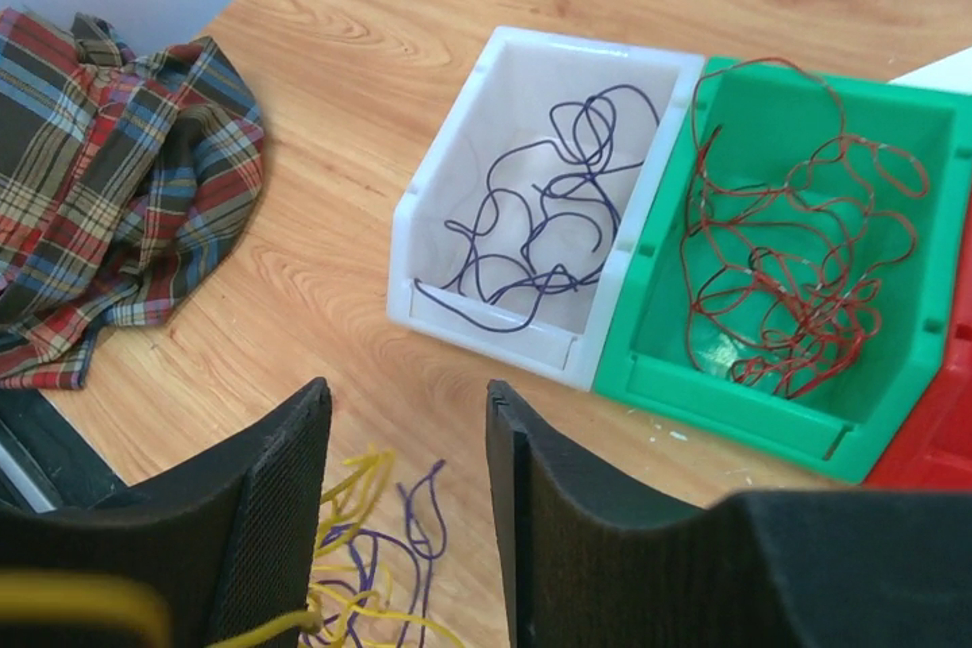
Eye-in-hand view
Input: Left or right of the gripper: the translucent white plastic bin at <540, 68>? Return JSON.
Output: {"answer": "right"}
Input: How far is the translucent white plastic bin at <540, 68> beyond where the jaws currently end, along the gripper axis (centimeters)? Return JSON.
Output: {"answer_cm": 24.9}
